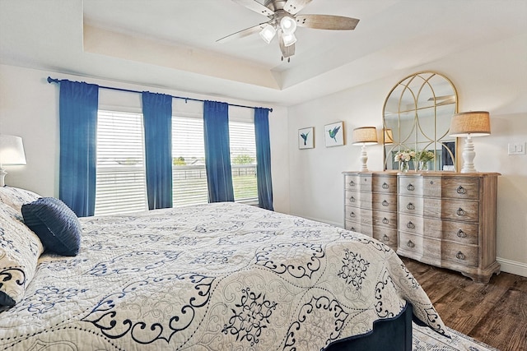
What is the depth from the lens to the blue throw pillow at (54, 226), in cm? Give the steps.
Edges: (35, 200), (76, 255)
Actual span parallel to the image plane ≈ 32.5 cm
Span in pixels = √((76 - 35)² + (255 - 200)²) = 69 px
Focal length ≈ 260 px
Distance = focal length · actual span / span in pixels = 260 · 32.5 / 69 = 122.5 cm
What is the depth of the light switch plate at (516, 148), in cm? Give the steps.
Edges: (507, 148), (526, 148)
Actual span parallel to the image plane ≈ 18.3 cm
Span in pixels = 526 - 507 = 19 px
Distance = focal length · actual span / span in pixels = 260 · 18.3 / 19 = 250.4 cm
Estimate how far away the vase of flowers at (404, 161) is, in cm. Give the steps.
Edges: (404, 150), (404, 172)
Actual span parallel to the image plane ≈ 26.1 cm
Span in pixels = 172 - 150 = 22 px
Distance = focal length · actual span / span in pixels = 260 · 26.1 / 22 = 308.5 cm
